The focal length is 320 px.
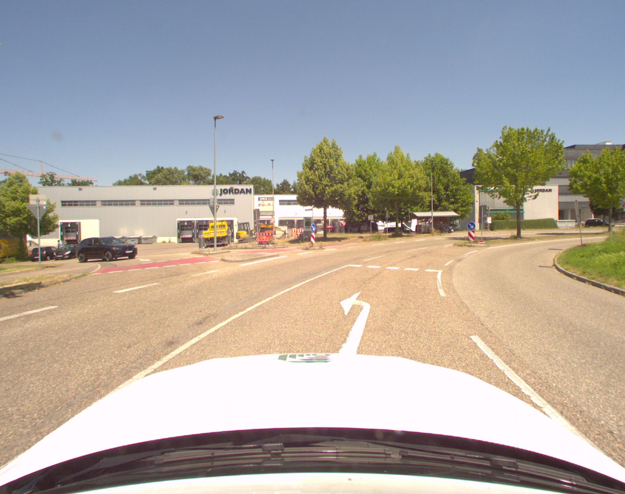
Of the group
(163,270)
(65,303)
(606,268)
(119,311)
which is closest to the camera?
(119,311)

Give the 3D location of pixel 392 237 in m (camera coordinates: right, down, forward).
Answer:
(8.01, -0.96, 32.90)

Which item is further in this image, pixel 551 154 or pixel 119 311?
pixel 551 154

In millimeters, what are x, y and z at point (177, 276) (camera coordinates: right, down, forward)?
(-4480, 960, 10567)

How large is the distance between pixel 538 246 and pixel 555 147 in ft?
31.6

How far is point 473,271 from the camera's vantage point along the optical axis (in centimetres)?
1206

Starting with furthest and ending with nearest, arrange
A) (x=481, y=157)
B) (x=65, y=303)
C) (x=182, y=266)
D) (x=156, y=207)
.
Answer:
(x=156, y=207)
(x=481, y=157)
(x=182, y=266)
(x=65, y=303)

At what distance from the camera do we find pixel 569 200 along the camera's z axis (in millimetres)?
72692

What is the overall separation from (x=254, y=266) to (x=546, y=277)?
1015cm

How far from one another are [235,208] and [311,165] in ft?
116

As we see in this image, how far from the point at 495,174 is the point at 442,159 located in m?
19.1

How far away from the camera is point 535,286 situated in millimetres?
8902

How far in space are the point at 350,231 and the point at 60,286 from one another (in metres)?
41.4

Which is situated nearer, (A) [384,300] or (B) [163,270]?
(A) [384,300]

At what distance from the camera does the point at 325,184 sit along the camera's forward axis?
30329 millimetres

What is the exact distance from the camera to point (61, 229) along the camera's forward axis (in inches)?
2349

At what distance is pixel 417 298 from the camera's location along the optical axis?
7.37m

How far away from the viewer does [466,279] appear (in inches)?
396

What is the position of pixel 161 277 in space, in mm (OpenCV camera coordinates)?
(-4974, 976, 10450)

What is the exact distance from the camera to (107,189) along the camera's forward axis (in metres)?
60.5

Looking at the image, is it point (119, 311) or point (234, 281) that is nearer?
point (119, 311)

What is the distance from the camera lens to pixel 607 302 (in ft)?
23.3

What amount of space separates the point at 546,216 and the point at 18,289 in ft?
206
